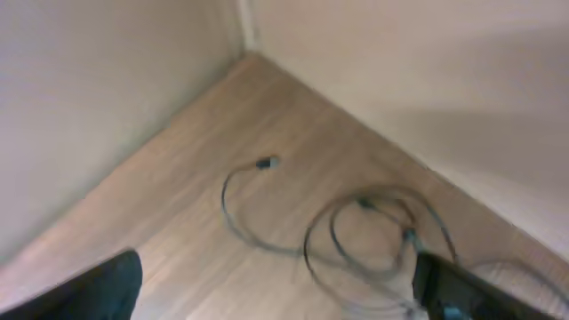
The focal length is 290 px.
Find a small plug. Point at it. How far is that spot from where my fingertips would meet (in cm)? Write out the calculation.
Where the fingertips would meet: at (280, 265), depth ~ 9.5 cm
Small plug: at (268, 163), depth ~ 43.9 cm
Forward = object depth - fingertip depth = 43.9 - 9.5 = 34.4 cm
Right of the fingertips ~ -2.0 cm
Down from the fingertips ~ -2.9 cm
Distance = sqrt(forward**2 + right**2 + down**2) = sqrt(34.4**2 + (-2.0)**2 + (-2.9)**2) = 34.6 cm
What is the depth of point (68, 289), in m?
0.065
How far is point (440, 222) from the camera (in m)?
0.387
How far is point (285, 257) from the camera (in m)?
0.383
